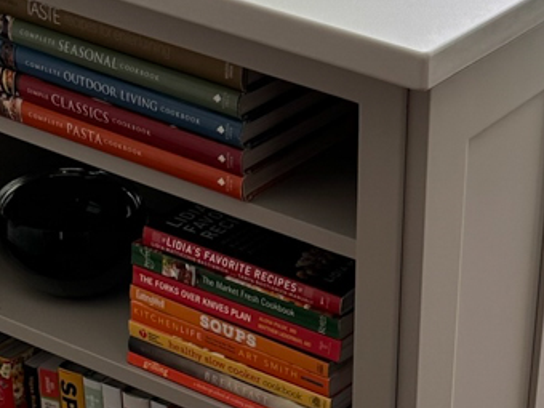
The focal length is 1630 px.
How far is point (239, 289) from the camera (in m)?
1.42
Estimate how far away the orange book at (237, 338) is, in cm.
143.8
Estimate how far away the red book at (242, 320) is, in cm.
142.6
